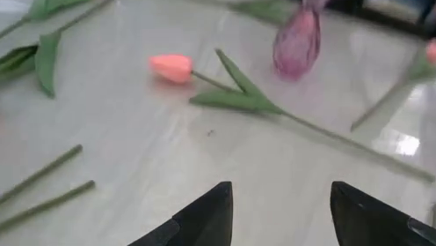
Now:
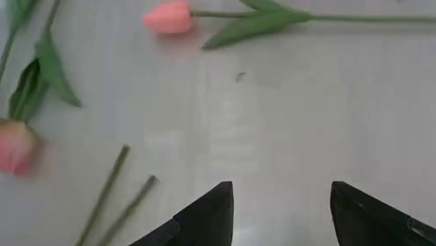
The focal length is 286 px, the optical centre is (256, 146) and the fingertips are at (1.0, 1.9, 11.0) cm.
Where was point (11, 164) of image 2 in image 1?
out of view
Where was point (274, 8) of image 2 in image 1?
[257, 94]
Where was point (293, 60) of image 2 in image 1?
[258, 137]
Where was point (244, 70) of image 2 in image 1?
[215, 129]
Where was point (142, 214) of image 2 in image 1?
[61, 213]
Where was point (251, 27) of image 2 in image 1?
[235, 101]
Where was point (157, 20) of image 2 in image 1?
[161, 65]
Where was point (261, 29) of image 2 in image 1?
[242, 105]
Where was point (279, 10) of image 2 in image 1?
[261, 97]
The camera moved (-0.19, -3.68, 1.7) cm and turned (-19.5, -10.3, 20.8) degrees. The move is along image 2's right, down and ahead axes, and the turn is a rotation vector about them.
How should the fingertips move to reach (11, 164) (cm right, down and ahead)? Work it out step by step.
Same point in image 1: out of view, so can't triangulate
Estimated depth ≈ 22.6 cm
Right of the camera ≈ -19.6 cm
Down from the camera ≈ 1.4 cm
From the fingertips = (right, down, depth) − fingertips = (-19.6, 1.4, 22.6) − (1.0, 1.9, 11.0) = (-20.6, -0.5, 11.6) cm
Between the fingers? no
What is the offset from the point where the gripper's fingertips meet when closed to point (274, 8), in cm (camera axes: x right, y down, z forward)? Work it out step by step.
Same point in image 1: (257, 94)
Lens distortion: small
With the camera's turn undone = (257, 94) rotated by (19.5, 10.3, -20.8) degrees = (271, -23)
Disparity in y = -23 − 8 = -31 px
Pixels from centre = -23 − 146 = -169 px
Depth = (focal length × move down − pixels from centre × move ahead) / disparity = (286 × (-3.68) − (-169) × 1.7) / (-31) = (-1052.48 − (-287.3)) / (-31) = -765.18 / (-31) = 24.7 cm
Right of the camera = (x − centre x) × depth / focal length = (274 − 256) × 24.7 / 286 = 1.6 cm
Down from the camera = (y − centre y) × depth / focal length = (8 − 146) × 24.7 / 286 = -11.9 cm
From the fingertips = (right, down, depth) − fingertips = (1.6, -11.9, 24.7) − (1.0, 1.9, 11.0) = (0.6, -13.8, 13.7) cm
Between the fingers? no
